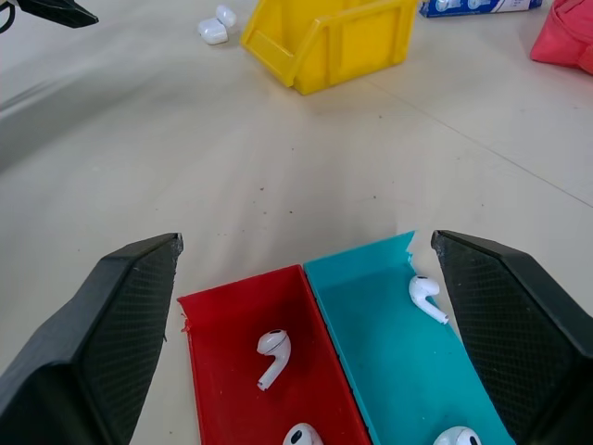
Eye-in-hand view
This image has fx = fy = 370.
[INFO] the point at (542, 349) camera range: 6.1 cm
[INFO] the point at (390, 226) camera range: 26.3 cm
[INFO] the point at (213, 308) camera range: 20.0 cm
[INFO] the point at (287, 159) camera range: 31.5 cm
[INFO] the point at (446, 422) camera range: 16.8 cm
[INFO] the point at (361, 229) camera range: 26.3 cm
